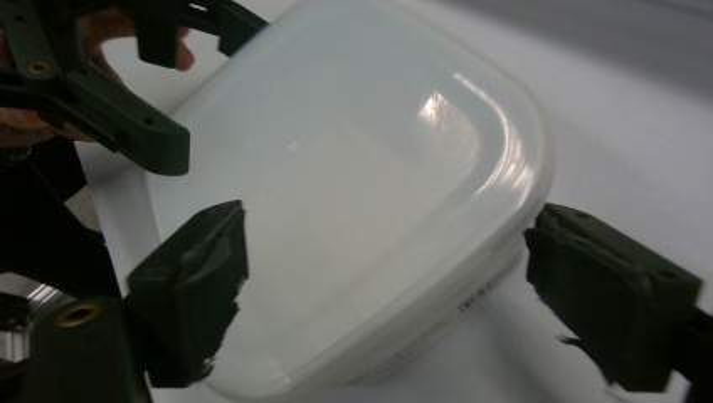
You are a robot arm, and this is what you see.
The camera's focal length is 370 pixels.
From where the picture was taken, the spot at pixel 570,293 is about 8 centimetres away.
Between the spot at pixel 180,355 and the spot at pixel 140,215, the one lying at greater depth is the spot at pixel 140,215.
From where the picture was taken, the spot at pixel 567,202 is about 15 centimetres away.
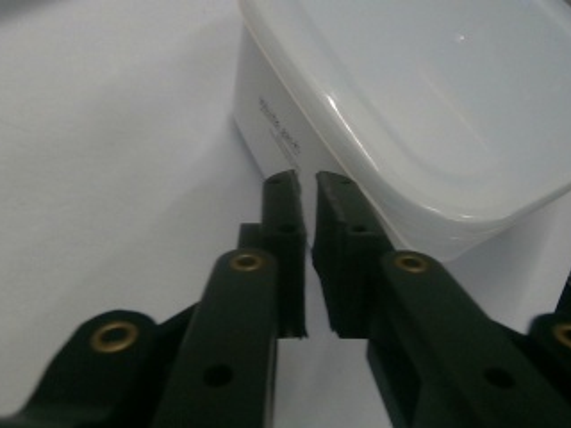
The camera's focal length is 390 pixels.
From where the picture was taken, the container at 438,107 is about 11 centimetres away.
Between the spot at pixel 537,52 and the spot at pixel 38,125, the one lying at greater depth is the spot at pixel 38,125.
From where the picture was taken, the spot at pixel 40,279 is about 12 centimetres away.
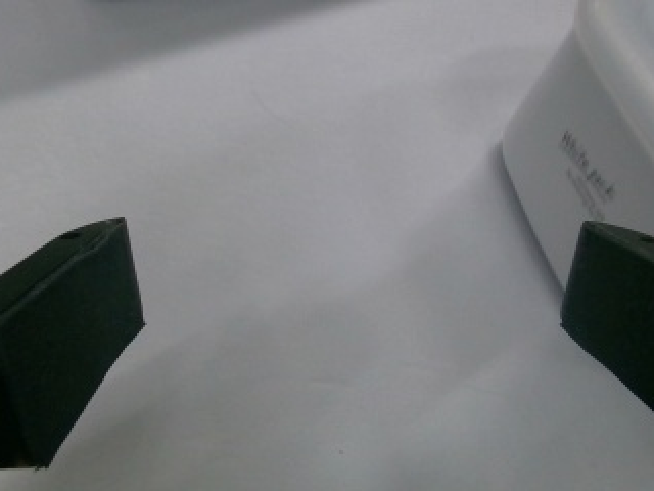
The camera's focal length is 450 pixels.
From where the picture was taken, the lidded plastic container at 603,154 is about 12 centimetres away.
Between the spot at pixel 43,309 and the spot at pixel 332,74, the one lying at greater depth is the spot at pixel 332,74.
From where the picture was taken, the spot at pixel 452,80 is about 19 centimetres away.
